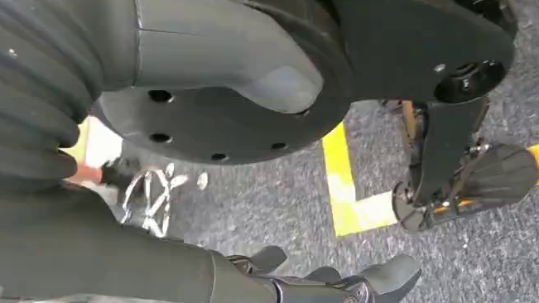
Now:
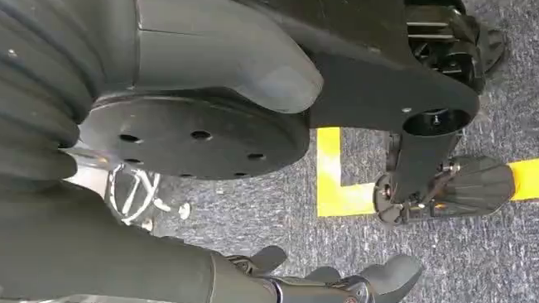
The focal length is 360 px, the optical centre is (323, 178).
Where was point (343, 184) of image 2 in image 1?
[358, 198]
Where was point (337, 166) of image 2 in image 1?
[349, 183]
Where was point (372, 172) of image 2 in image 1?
[386, 182]
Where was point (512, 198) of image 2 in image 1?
out of view
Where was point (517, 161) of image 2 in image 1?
[535, 144]
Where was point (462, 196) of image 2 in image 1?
[486, 188]
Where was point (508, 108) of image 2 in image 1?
[516, 94]
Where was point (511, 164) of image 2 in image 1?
[530, 148]
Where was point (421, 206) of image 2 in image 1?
[446, 204]
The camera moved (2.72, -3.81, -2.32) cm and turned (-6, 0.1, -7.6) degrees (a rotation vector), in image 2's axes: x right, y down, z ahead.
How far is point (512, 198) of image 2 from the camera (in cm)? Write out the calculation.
Same point in image 1: out of view, so can't triangulate
Depth ≈ 56.3 cm
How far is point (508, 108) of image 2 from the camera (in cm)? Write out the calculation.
Same point in image 1: (516, 94)
Lens distortion: small
Without the rotation = (516, 94) rotated by (6, -0.1, 7.6) degrees = (533, 81)
Shift in y = 81 − 108 = -27 px
Pixels from centre = 81 − 178 = -97 px
Depth = (focal length × move down − pixels from centre × move ahead) ÷ shift = (360 × (-3.81) − (-97) × (-2.32)) ÷ (-27) = (-1371.6 − 225.04) ÷ (-27) = -1596.64 ÷ (-27) = 59.1 cm
